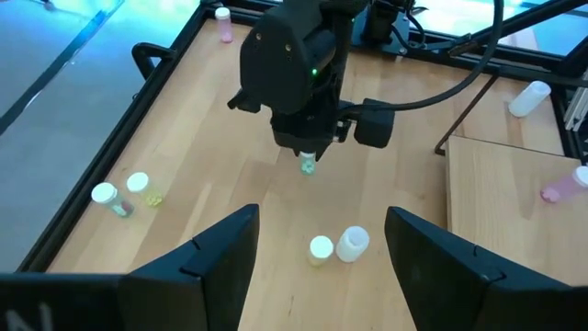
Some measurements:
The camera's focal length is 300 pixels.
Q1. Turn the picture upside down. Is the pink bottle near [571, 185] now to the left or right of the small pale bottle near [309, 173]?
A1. left

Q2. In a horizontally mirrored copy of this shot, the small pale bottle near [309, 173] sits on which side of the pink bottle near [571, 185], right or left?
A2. right

